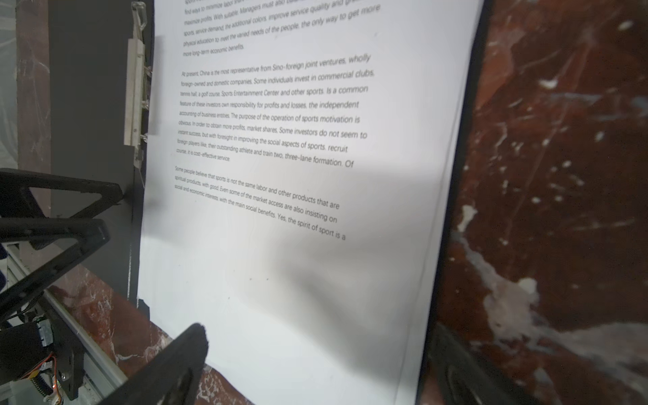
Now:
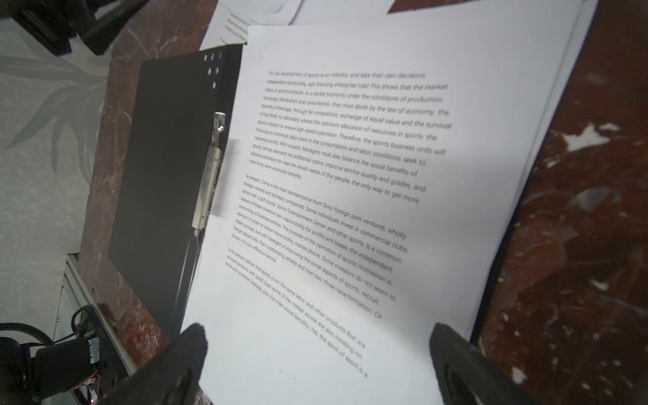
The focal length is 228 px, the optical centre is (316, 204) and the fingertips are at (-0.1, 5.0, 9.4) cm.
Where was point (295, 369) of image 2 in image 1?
[262, 270]
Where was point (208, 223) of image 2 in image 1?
[148, 145]
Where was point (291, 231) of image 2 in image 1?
[241, 116]
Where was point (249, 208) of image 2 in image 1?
[191, 111]
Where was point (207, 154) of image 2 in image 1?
[127, 51]
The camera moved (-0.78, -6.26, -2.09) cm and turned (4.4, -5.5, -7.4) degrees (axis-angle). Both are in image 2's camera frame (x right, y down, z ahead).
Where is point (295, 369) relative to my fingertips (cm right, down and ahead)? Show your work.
Match in image 1: (262, 270)
Lens distortion: small, but non-square pixels can throw off triangulation
Estimated depth ~ 15.8 cm
Right of the camera ~ -1.4 cm
Down from the camera ~ 10.7 cm
From the fingertips = (right, down, depth) - fingertips = (-1.4, 10.7, 15.8) - (-0.1, 5.0, 9.4) = (-1.3, 5.7, 6.4) cm
If I closed now, would that point be between the fingertips? no
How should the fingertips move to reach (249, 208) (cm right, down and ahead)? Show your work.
Match in image 1: (191, 111)
Lens distortion: small
With the camera's turn undone = (191, 111) rotated by (-4.4, 5.5, 7.4) degrees = (232, 122)
Parallax in y = 122 - 208 = -86 px
Pixels from centre = 122 - 204 = -82 px
Depth = (focal length * move down - pixels from centre * move ahead) / parallax = (228 * (-6.26) - (-82) * (-2.09)) / (-86) = (-1427.28 - 171.38) / (-86) = -1598.66 / (-86) = 18.6 cm
Right of the camera = (x - centre x) * depth / focal length = (249 - 316) * 18.6 / 228 = -5.5 cm
Down from the camera = (y - centre y) * depth / focal length = (208 - 204) * 18.6 / 228 = 0.3 cm
From the fingertips = (right, down, depth) - fingertips = (-5.5, 0.3, 18.6) - (-0.1, 5.0, 9.4) = (-5.4, -4.7, 9.2) cm
If I closed now, would that point be between the fingertips? no
